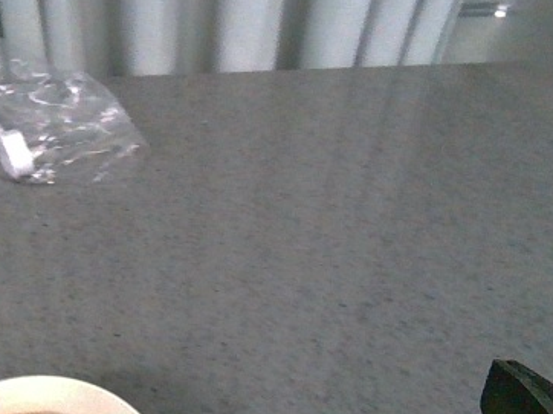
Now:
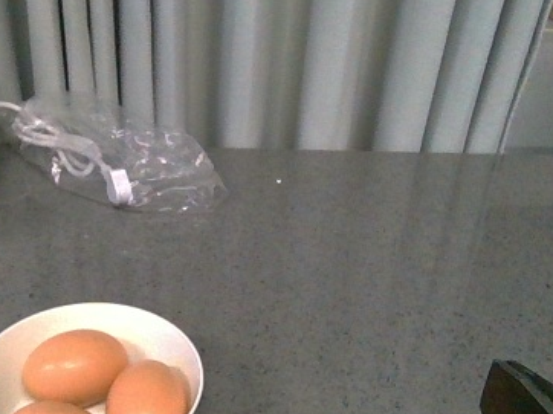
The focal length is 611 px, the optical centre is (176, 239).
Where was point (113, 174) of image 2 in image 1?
[7, 140]
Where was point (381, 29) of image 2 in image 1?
out of view
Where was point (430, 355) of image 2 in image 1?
[408, 359]
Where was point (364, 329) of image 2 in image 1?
[332, 331]
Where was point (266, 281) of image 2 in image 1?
[212, 275]
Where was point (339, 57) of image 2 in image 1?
out of view
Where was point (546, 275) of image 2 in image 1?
[507, 229]
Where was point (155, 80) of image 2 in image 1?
out of view
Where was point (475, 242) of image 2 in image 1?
[430, 190]
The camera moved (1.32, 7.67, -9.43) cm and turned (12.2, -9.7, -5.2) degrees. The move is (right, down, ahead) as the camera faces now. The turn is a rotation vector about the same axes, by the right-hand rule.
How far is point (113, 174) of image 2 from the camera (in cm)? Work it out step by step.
Match in image 1: (7, 140)
Lens distortion: small
With the camera's turn undone = (7, 140) rotated by (-12.2, 9.7, 5.2) degrees = (119, 262)
Parallax in y = 262 - 174 = 88 px
Pixels from centre = 262 - 239 = 23 px
Depth = (focal length * move down - pixels from centre * move ahead) / parallax = (611 * 7.67 - 23 * (-9.43)) / 88 = (4686.37 - (-216.89)) / 88 = 4903.26 / 88 = 55.7 cm
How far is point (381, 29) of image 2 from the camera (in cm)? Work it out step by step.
Match in image 1: out of view, so can't triangulate
Estimated depth ≈ 65.0 cm
